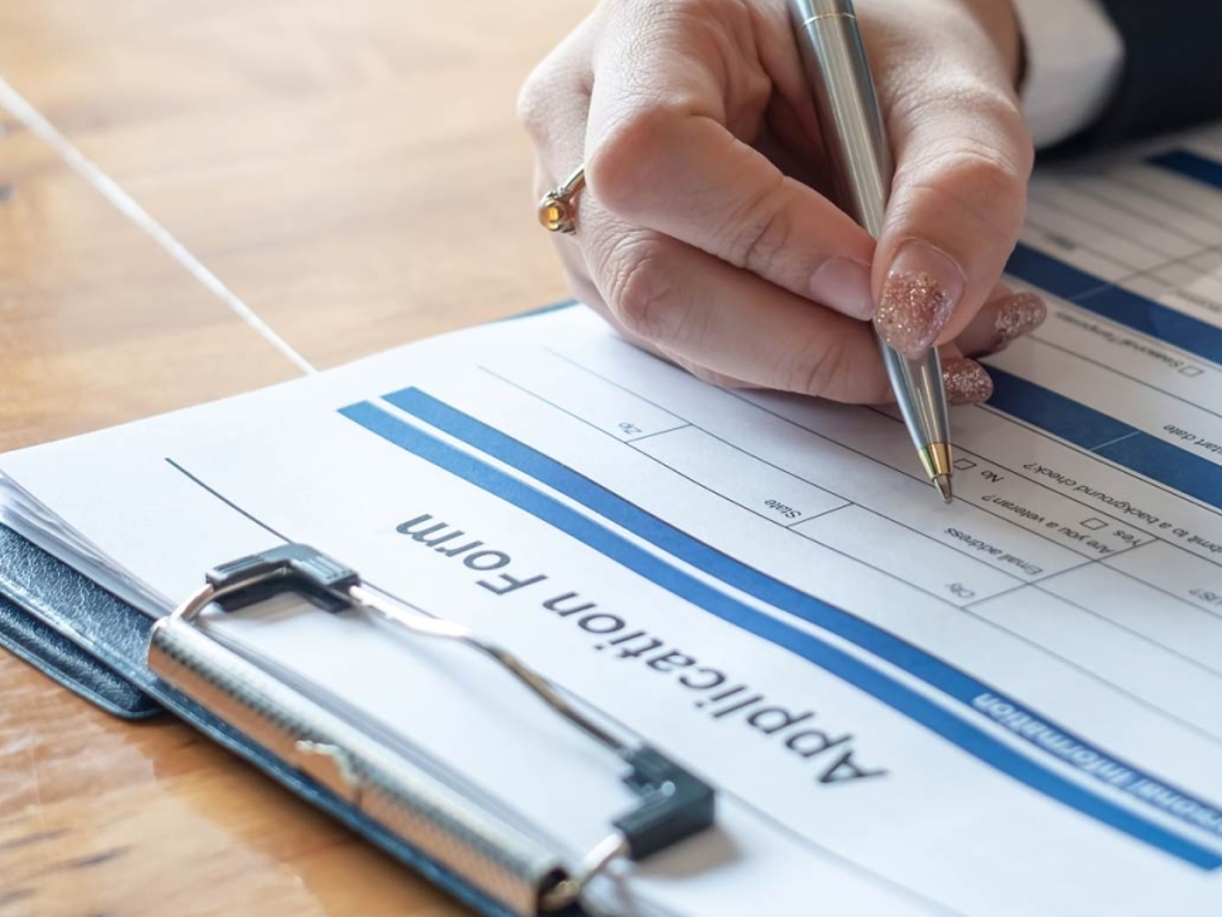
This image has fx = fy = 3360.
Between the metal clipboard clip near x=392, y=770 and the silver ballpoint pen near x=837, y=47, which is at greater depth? The silver ballpoint pen.
